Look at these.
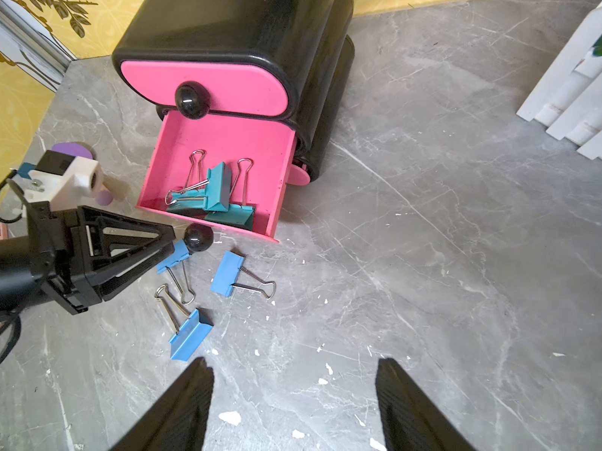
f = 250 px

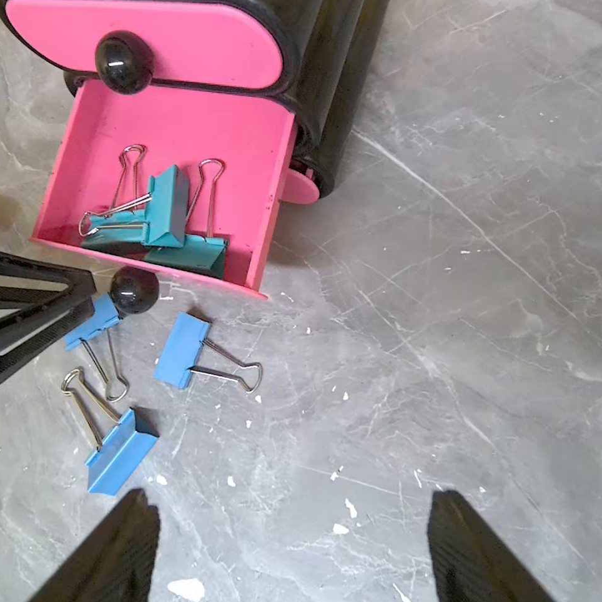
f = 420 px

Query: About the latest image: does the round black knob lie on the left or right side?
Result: Left
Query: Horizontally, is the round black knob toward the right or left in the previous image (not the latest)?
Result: Left
